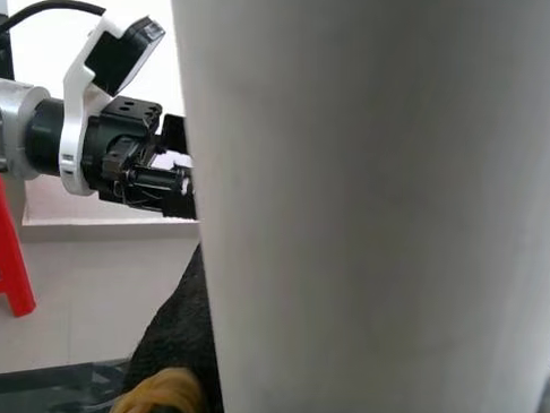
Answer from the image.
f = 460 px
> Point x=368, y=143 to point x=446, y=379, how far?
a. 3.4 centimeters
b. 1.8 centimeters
a
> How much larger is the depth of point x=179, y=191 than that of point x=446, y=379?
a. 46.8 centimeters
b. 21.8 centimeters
b
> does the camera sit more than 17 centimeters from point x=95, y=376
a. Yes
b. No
a
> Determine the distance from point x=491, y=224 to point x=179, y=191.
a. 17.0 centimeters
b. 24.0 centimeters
b
